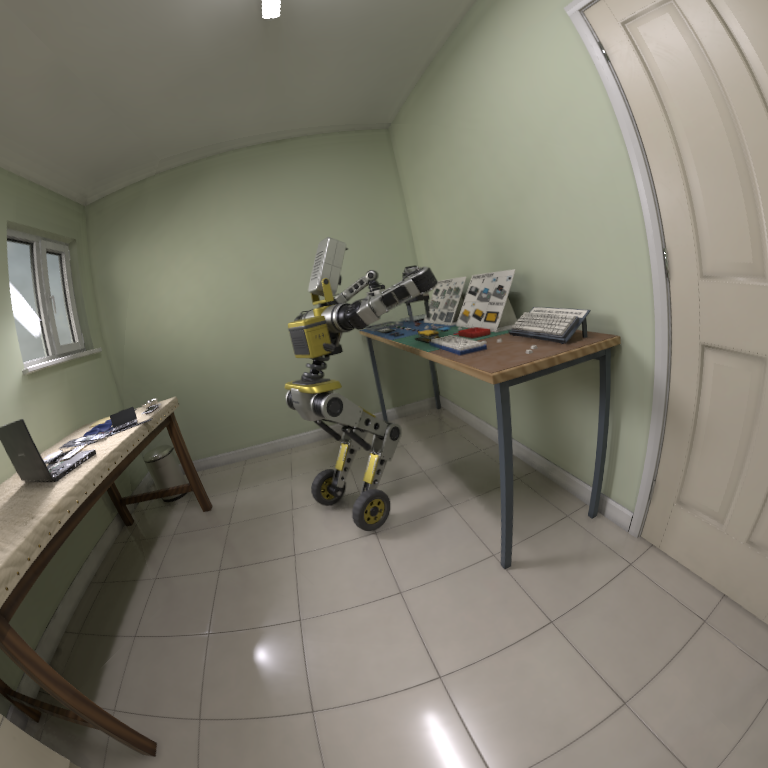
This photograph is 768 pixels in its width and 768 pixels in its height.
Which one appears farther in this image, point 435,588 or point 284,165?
point 284,165

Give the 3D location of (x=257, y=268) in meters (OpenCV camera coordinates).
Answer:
(-0.950, -0.867, 2.265)

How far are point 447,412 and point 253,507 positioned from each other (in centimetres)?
168.5

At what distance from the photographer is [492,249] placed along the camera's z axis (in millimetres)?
1573

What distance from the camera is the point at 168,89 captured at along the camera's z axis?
0.996 m

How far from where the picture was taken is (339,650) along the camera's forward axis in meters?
0.863

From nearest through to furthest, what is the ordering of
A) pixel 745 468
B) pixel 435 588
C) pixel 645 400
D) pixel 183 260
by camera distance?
pixel 745 468
pixel 645 400
pixel 435 588
pixel 183 260

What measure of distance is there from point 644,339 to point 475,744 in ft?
4.314

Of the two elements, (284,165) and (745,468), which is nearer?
(745,468)

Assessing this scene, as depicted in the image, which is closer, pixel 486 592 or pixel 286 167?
pixel 486 592

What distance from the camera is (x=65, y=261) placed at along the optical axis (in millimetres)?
1554

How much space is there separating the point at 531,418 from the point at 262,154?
267.2 cm

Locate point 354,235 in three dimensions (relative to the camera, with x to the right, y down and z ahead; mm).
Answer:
(-229, -1155, 2398)

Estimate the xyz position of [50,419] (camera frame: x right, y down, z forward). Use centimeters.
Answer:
(-197.4, 21.0, 124.4)

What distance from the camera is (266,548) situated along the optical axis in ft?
4.762

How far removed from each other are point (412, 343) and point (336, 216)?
4.825 ft

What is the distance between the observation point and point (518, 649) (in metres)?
0.737

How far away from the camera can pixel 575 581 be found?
91.5 cm

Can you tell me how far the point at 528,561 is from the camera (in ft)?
3.562

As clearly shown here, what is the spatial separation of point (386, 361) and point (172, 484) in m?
1.930

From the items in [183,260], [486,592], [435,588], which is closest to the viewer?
[486,592]

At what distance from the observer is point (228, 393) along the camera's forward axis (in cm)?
240.5

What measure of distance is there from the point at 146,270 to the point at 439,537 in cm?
269.7
